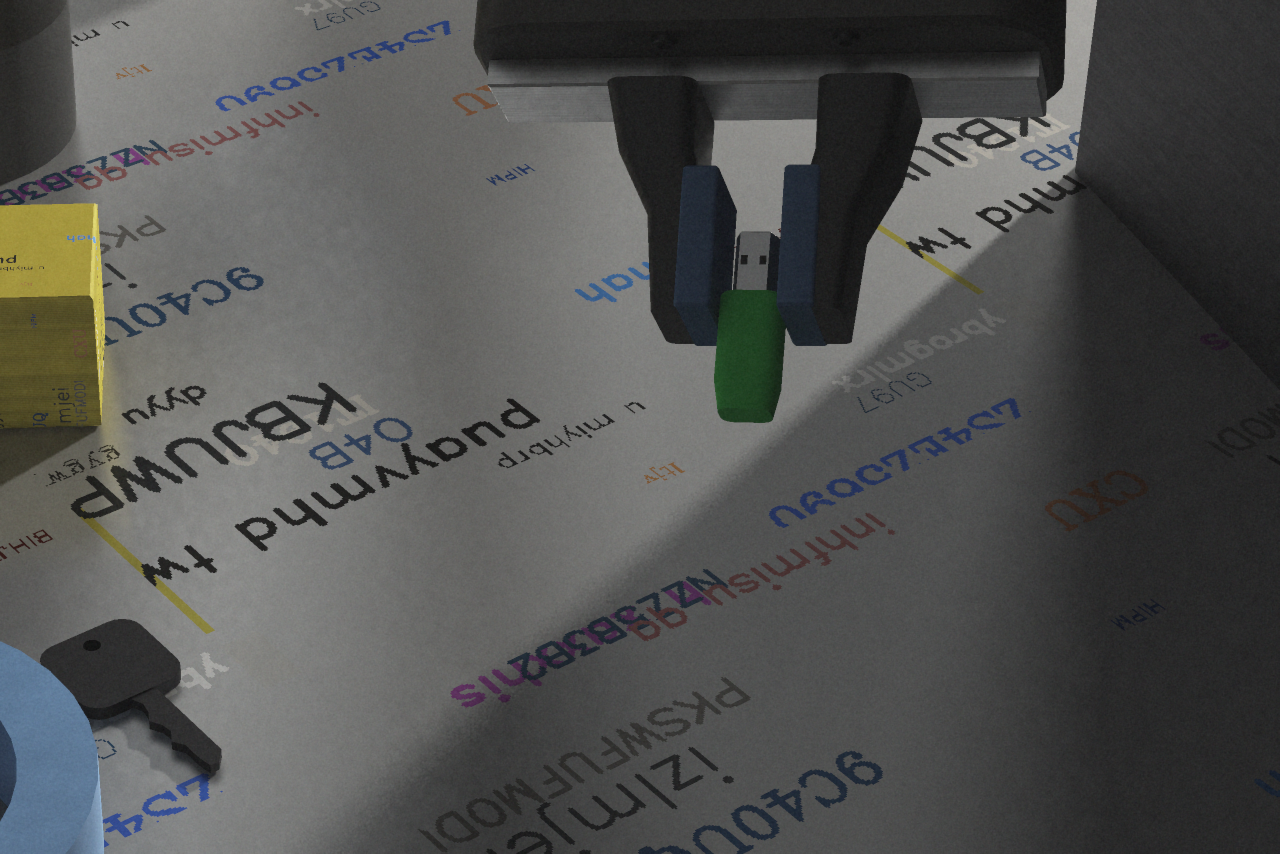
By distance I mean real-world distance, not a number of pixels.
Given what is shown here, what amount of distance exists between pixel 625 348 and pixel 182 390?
0.369 ft

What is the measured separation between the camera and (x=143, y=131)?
949 mm

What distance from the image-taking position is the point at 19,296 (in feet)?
2.659

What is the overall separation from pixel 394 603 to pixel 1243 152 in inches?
9.75

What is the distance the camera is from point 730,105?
0.647 meters

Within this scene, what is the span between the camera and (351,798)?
2.385 ft

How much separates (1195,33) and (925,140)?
0.360 ft

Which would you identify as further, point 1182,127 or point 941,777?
point 1182,127

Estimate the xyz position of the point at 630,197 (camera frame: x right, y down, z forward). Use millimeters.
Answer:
(-3, -62, 930)

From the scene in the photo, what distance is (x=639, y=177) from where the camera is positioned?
24.93 inches

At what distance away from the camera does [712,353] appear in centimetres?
87.0

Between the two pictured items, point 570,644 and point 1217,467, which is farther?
point 1217,467

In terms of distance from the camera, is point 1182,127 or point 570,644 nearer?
point 570,644

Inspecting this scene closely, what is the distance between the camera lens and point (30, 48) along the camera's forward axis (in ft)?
2.984

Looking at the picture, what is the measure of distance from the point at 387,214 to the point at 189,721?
0.216m

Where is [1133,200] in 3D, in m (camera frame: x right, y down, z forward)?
(0.133, -0.061, 0.920)

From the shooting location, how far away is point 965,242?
0.917 metres
